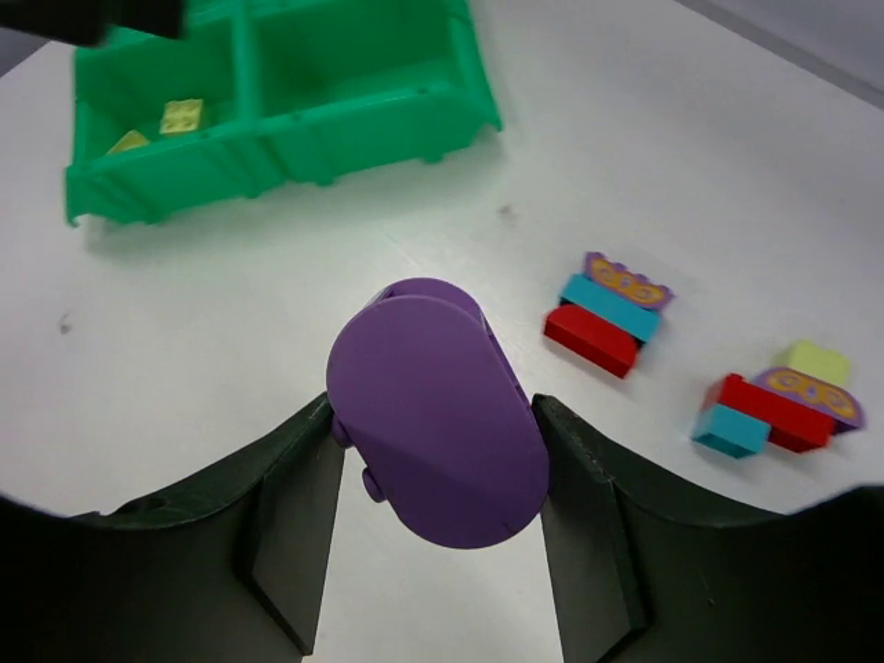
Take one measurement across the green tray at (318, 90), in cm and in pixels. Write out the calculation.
True size ≈ 33.1 cm
Edge pixels: (74, 132), (477, 44)
Size in the image = √((477 - 74)² + (132 - 44)²) = 412 px
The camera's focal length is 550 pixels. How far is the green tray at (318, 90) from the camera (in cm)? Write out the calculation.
Depth = focal length × true size / size in the image = 550 × 33.1 / 412 = 44.2 cm
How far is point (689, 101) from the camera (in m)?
0.434
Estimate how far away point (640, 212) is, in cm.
40.4
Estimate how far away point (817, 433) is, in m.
0.310
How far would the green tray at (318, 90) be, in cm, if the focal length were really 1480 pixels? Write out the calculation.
Depth = focal length × true size / size in the image = 1480 × 33.1 / 412 = 118.9 cm
